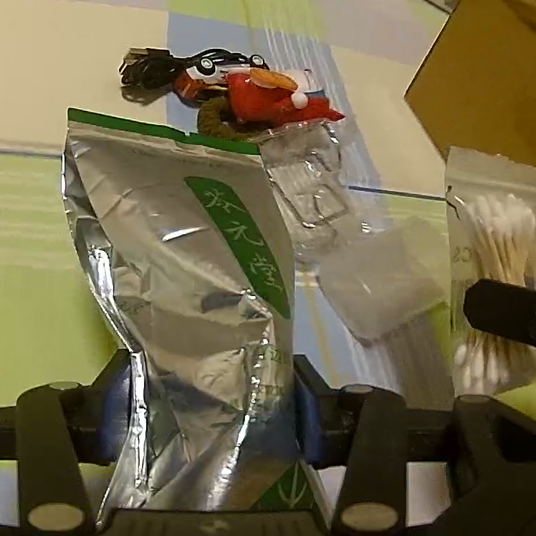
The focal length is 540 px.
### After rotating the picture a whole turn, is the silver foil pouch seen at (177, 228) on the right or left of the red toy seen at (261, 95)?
left

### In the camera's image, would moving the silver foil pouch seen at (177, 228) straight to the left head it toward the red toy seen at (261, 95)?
no

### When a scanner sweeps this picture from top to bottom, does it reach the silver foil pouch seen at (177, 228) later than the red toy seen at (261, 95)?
yes

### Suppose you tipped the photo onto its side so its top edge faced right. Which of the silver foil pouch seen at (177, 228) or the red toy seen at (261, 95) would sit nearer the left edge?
the silver foil pouch

